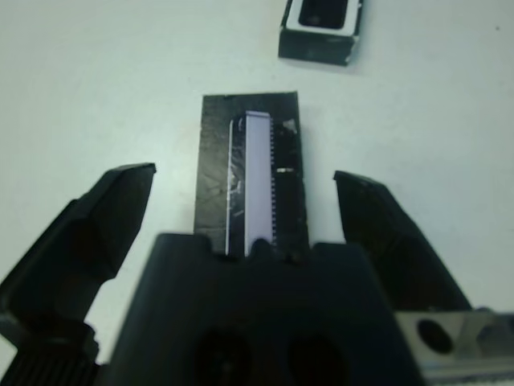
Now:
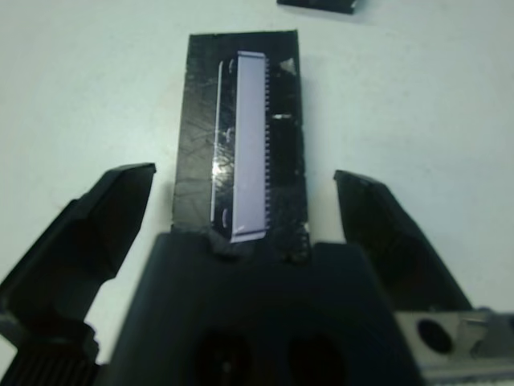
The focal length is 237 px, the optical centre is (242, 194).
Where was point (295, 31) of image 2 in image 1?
[296, 93]
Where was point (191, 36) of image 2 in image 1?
[205, 97]
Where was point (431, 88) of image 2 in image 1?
[420, 134]
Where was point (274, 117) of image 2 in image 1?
[278, 170]
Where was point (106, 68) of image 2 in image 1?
[127, 118]
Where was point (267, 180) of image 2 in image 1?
[274, 228]
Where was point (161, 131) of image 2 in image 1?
[177, 176]
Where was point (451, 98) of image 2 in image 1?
[438, 143]
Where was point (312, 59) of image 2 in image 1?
[310, 109]
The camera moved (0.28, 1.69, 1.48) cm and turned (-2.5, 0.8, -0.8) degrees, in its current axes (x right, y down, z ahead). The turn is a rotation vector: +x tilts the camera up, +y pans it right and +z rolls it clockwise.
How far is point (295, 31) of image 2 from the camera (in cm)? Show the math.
Same point in image 1: (296, 93)
Lens distortion: small
Corrected for the turn = (296, 93) rotated by (2.5, -0.8, 0.8) degrees = (295, 82)
Parallax in y = 82 - 31 = 51 px
Pixels from centre = 82 - 194 = -112 px
Depth = (focal length · move down - pixels from centre · move ahead) / parallax = (237 · 1.69 - (-112) · 1.48) / 51 = (400.53 - (-165.76)) / 51 = 566.29 / 51 = 11.1 cm
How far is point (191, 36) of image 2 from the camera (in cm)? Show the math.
Same point in image 1: (205, 97)
Lens distortion: small
Corrected for the turn = (205, 97) rotated by (2.5, -0.8, 0.8) degrees = (202, 84)
Parallax in y = 84 - 36 = 48 px
Pixels from centre = 84 - 194 = -110 px
Depth = (focal length · move down - pixels from centre · move ahead) / parallax = (237 · 1.69 - (-110) · 1.48) / 48 = (400.53 - (-162.8)) / 48 = 563.33 / 48 = 11.7 cm
